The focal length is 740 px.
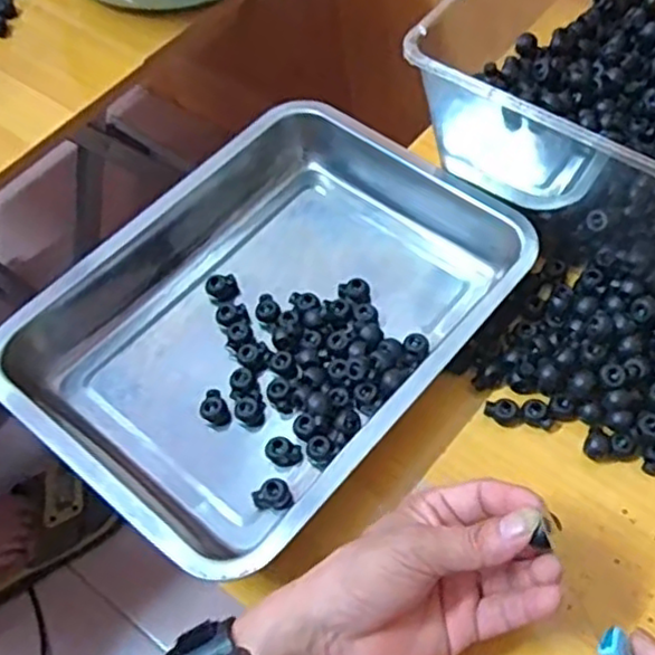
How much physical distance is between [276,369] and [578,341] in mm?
203

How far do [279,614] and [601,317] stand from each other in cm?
26.8

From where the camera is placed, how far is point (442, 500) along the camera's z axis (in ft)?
1.273

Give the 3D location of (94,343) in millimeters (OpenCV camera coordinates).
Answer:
(-159, 13, 540)

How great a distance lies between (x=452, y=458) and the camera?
0.468 metres

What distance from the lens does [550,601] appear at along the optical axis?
0.338 m

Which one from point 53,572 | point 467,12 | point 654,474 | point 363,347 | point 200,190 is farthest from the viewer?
point 53,572

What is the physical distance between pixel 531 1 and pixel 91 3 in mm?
458

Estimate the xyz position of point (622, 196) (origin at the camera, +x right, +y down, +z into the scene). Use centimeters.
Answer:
(20.7, -9.0, 49.9)

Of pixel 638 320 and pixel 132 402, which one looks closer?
pixel 638 320

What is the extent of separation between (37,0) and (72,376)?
45.9cm

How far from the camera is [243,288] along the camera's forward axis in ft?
1.837

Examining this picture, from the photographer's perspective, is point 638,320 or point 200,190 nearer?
point 638,320

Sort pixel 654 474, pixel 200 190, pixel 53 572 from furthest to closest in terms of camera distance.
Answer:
pixel 53 572, pixel 200 190, pixel 654 474

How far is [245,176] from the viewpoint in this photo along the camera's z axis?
588 mm

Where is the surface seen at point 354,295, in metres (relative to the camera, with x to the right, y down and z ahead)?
(0.023, -0.021, 0.533)

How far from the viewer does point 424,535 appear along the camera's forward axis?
349 mm

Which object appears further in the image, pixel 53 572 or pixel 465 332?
pixel 53 572

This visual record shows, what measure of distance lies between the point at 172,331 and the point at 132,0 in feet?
1.347

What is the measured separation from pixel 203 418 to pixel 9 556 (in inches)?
24.03

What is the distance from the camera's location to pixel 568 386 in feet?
1.473

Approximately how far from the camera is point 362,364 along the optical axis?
0.490 m

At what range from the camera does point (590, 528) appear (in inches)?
16.79
